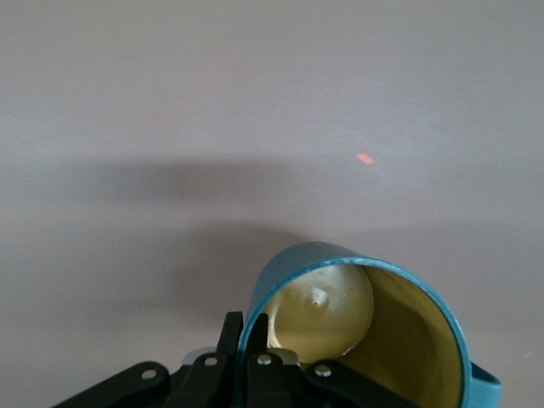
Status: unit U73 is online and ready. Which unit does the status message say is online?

U73

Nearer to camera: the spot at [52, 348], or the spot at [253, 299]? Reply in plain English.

Closer: the spot at [253, 299]

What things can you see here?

A blue mug, black gripper fingers, a grey surface and a small orange mark.

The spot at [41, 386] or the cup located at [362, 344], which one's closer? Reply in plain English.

Pretty sure it's the cup located at [362, 344].

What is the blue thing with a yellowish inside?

A mug

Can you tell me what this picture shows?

A black gripper is at a blue mug with a yellowish interior, against a plain grey surface.

